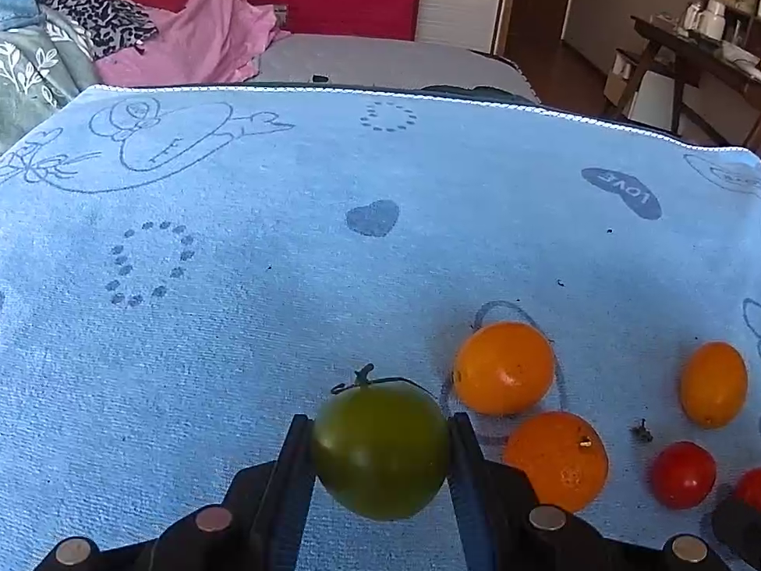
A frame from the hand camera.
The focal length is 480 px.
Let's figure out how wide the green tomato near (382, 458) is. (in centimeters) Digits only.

3.4

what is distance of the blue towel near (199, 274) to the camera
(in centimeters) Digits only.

22.9

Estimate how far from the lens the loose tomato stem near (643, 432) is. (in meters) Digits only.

0.186

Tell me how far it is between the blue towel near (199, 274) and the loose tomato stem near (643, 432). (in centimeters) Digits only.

22.4

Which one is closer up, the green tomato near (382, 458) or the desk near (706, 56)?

green tomato

